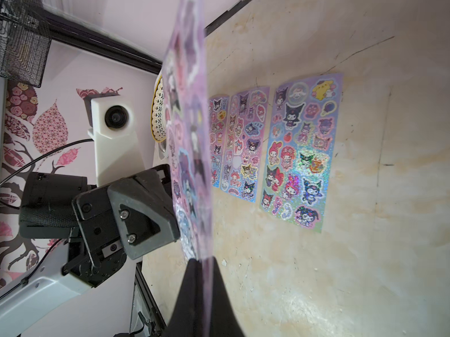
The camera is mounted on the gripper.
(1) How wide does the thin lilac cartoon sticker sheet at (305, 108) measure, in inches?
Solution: 3.3in wide.
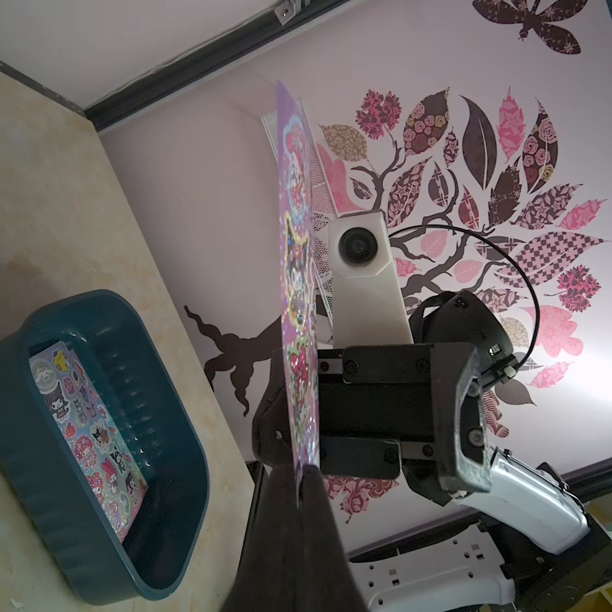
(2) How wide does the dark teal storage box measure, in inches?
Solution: 6.6in wide.
